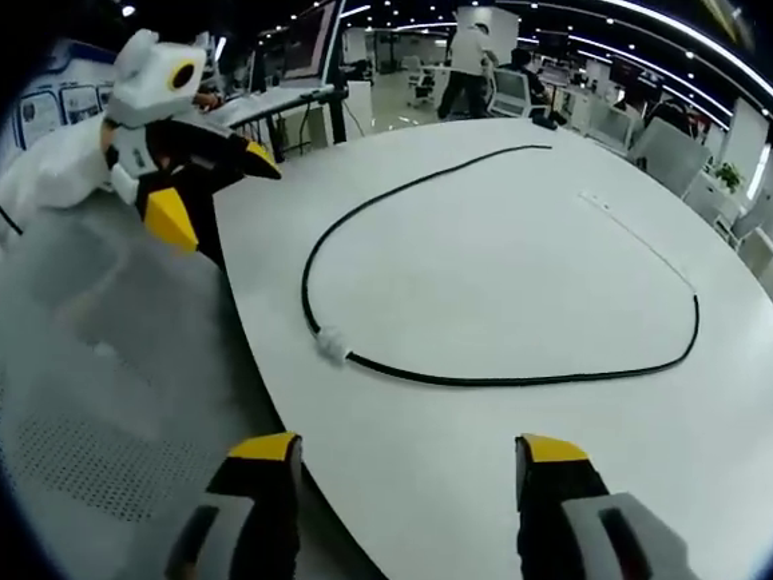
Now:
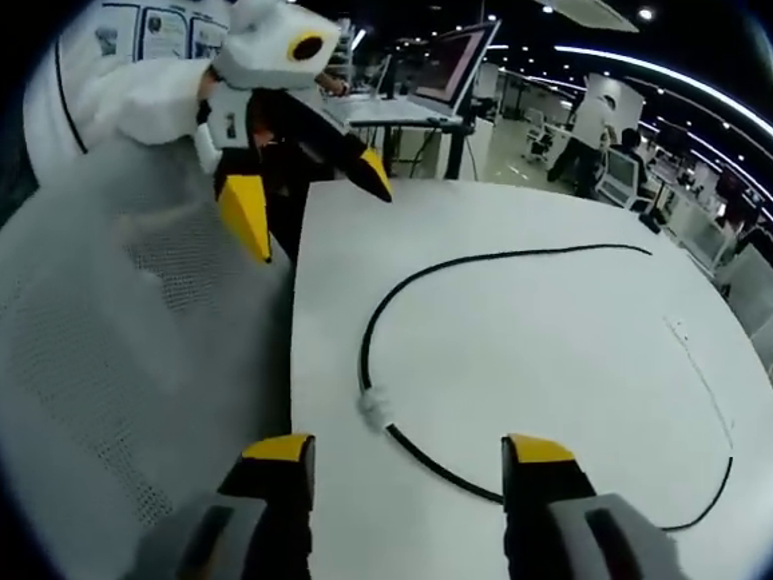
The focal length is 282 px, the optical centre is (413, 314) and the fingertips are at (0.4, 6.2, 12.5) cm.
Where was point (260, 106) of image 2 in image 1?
[153, 138]
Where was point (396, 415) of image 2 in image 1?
[351, 342]
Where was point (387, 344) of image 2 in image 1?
[324, 290]
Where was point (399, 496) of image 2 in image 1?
[379, 409]
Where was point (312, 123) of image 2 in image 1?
[199, 137]
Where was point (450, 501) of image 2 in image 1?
[432, 400]
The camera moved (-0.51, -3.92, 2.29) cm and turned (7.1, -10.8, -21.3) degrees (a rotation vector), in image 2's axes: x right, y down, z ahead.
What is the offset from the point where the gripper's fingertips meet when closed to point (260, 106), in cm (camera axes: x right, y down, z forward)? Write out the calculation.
Same point in image 1: (153, 138)
Lens distortion: too large to triangulate
Depth ≈ 14.3 cm
Right of the camera ≈ -11.4 cm
Down from the camera ≈ -15.5 cm
From the fingertips = (right, down, depth) − fingertips = (-11.4, -15.5, 14.3) − (0.4, 6.2, 12.5) = (-11.8, -21.7, 1.8) cm
If I closed now, would that point be between the fingertips? no
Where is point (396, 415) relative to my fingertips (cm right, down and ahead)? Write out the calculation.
Same point in image 1: (351, 342)
Lens distortion: too large to triangulate
Depth ≈ 21.4 cm
Right of the camera ≈ -1.3 cm
Down from the camera ≈ 8.1 cm
From the fingertips = (right, down, depth) − fingertips = (-1.3, 8.1, 21.4) − (0.4, 6.2, 12.5) = (-1.7, 1.9, 8.9) cm
If I closed now, would that point be between the fingertips? no
